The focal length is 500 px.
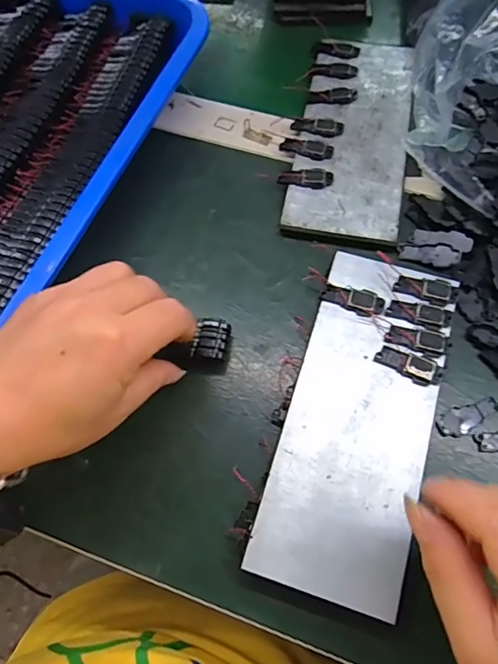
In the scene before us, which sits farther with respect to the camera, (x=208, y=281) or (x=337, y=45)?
(x=337, y=45)

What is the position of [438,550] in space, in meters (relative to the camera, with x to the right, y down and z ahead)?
(0.077, 0.088, 0.201)

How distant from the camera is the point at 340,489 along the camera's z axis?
0.881 feet

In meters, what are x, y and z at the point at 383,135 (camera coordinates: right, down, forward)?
(0.101, -0.148, 0.375)

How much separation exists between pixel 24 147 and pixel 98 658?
0.34 m

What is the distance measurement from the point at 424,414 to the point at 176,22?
344mm

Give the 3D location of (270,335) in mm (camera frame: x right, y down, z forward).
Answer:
(14, 2, 322)

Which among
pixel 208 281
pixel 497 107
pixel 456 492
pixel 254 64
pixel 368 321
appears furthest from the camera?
pixel 254 64

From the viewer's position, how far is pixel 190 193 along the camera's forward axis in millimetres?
368

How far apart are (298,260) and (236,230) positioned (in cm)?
5.1

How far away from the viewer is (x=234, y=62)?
0.43 m

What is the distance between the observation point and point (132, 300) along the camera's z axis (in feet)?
0.81

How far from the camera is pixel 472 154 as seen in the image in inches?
14.23

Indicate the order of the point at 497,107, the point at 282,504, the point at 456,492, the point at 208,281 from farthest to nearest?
the point at 497,107
the point at 208,281
the point at 282,504
the point at 456,492

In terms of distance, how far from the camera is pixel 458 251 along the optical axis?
0.33 meters

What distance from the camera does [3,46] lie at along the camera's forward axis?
39.1cm

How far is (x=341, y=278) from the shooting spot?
31.8 cm

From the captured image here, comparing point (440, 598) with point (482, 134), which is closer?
point (440, 598)

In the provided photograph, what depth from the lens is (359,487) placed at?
26.8 cm

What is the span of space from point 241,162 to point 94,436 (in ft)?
0.77

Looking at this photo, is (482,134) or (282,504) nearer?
(282,504)

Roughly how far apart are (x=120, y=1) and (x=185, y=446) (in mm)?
357

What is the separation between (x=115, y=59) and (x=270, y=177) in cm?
15.7
